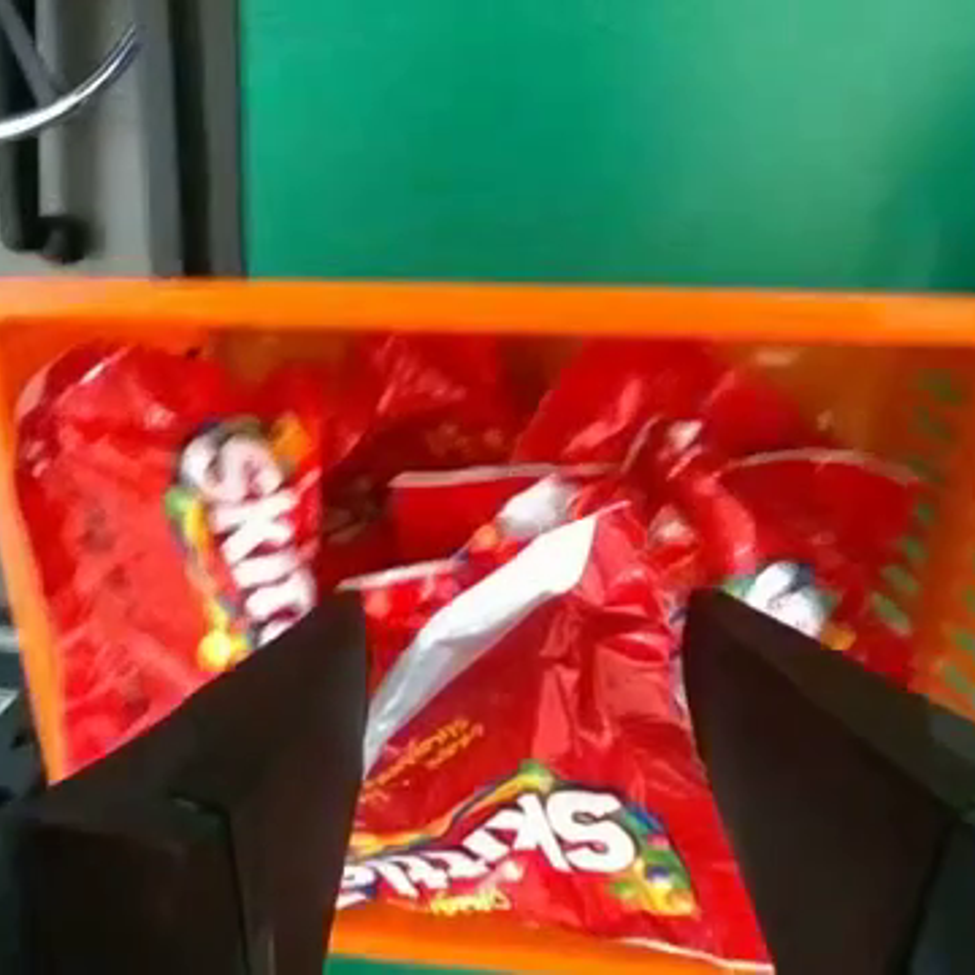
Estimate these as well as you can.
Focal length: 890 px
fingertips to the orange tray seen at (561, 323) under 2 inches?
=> Yes.
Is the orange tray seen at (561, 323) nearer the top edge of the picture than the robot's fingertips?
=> Yes.
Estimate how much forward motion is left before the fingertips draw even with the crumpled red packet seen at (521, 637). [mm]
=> 17 millimeters.
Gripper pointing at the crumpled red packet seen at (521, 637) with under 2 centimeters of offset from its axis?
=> Yes.
